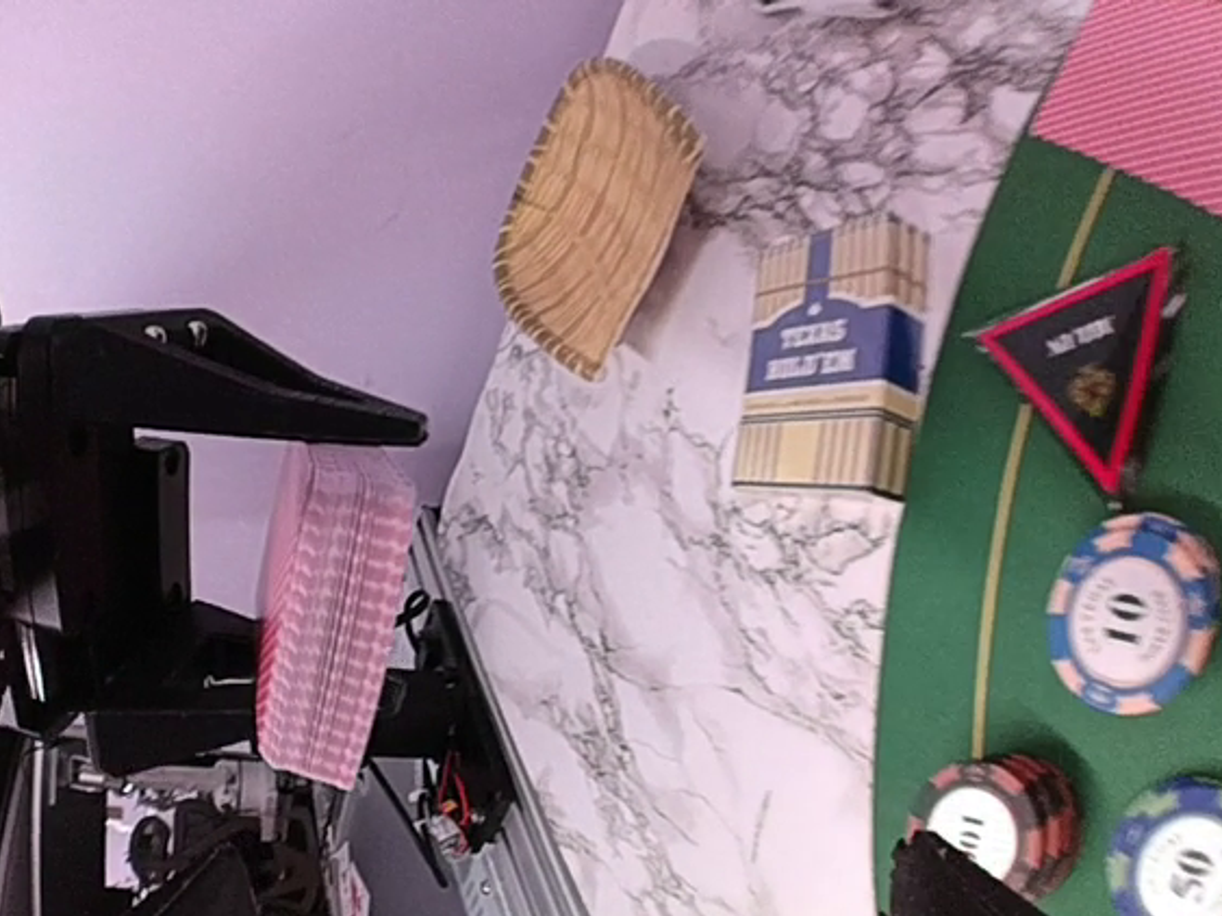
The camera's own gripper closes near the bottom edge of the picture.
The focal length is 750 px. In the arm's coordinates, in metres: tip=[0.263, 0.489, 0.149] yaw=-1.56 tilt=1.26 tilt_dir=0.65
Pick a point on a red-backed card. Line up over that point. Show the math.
Red-backed card: at (1147, 81)
Spot straight below the gripper: (1006, 826)
Gap right in the picture: about 0.101 m
Gap up in the picture: about 0.173 m
Picture right, in the arm's axes = (cos(yaw), sin(yaw)) = (cos(-1.56), sin(-1.56)) = (0.011, -1.000)
Picture up, in the arm's axes = (-sin(yaw), cos(yaw)) = (1.000, 0.011)
Move = gap right * picture right + gap up * picture up = 0.101 * (0.011, -1.000) + 0.173 * (1.000, 0.011) = (0.174, -0.099) m
Target = tip + move = (0.263, 0.489) + (0.174, -0.099) = (0.437, 0.390) m
Distance to move = sqrt(0.174^2 + (-0.099)^2) = 0.200 m
Lined up already (within 0.02 m)? 0.200 >= 0.02, so no
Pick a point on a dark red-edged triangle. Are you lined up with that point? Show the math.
Dark red-edged triangle: at (1075, 352)
Spot straight below the gripper: (1006, 826)
Gap right in the picture: about 0.044 m
Gap up in the picture: about 0.108 m
Picture right, in the arm's axes = (cos(yaw), sin(yaw)) = (cos(-1.56), sin(-1.56)) = (0.011, -1.000)
Picture up, in the arm's axes = (-sin(yaw), cos(yaw)) = (1.000, 0.011)
Move = gap right * picture right + gap up * picture up = 0.044 * (0.011, -1.000) + 0.108 * (1.000, 0.011) = (0.108, -0.043) m
Target = tip + move = (0.263, 0.489) + (0.108, -0.043) = (0.371, 0.446) m
Distance to move = sqrt(0.108^2 + (-0.043)^2) = 0.116 m
Lined up (within 0.02 m)? 0.116 >= 0.02, so no
